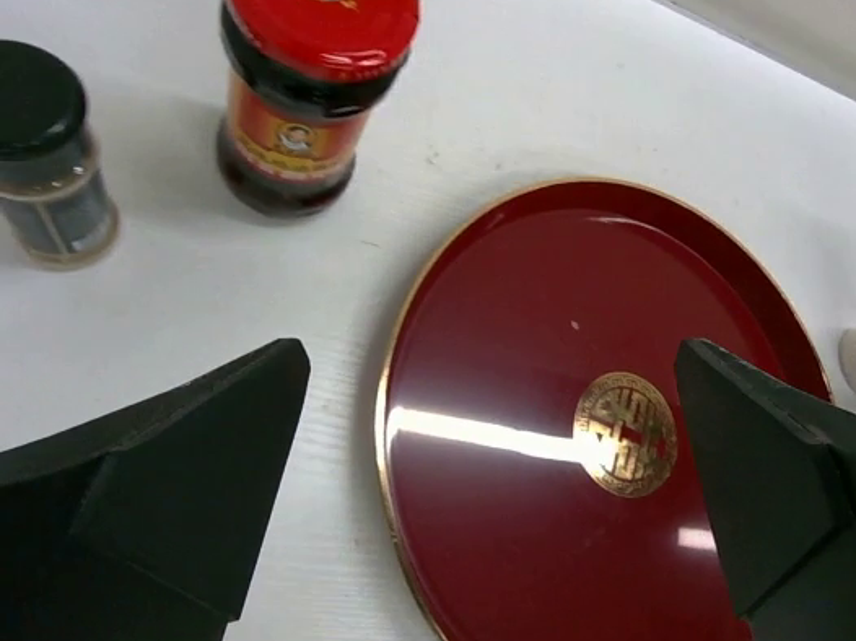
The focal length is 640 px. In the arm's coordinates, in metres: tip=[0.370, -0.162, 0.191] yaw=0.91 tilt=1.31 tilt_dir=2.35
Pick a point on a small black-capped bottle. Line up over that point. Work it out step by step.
Small black-capped bottle: at (56, 202)
Spot straight below the gripper: (331, 451)
Gap right in the picture ≈ -0.118 m
Gap up in the picture ≈ 0.072 m
Picture right, in the arm's axes = (cos(yaw), sin(yaw)) = (cos(0.91), sin(0.91)) = (0.614, 0.790)
Picture up, in the arm's axes = (-sin(yaw), cos(yaw)) = (-0.790, 0.614)
Move = gap right * picture right + gap up * picture up = -0.118 * (0.614, 0.790) + 0.072 * (-0.790, 0.614) = (-0.129, -0.049) m
Target = tip + move = (0.370, -0.162) + (-0.129, -0.049) = (0.241, -0.211) m
Distance to move = sqrt((-0.129)^2 + (-0.049)^2) = 0.138 m
Lined up to begin with (within 0.02 m)? 0.138 >= 0.02, so no
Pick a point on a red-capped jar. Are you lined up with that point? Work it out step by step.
Red-capped jar: at (319, 13)
Spot straight below the gripper: (331, 451)
Gap right in the picture ≈ -0.045 m
Gap up in the picture ≈ 0.122 m
Picture right, in the arm's axes = (cos(yaw), sin(yaw)) = (cos(0.91), sin(0.91)) = (0.614, 0.790)
Picture up, in the arm's axes = (-sin(yaw), cos(yaw)) = (-0.790, 0.614)
Move = gap right * picture right + gap up * picture up = -0.045 * (0.614, 0.790) + 0.122 * (-0.790, 0.614) = (-0.124, 0.039) m
Target = tip + move = (0.370, -0.162) + (-0.124, 0.039) = (0.246, -0.123) m
Distance to move = sqrt((-0.124)^2 + 0.039^2) = 0.130 m
Lined up (within 0.02 m)? 0.130 >= 0.02, so no
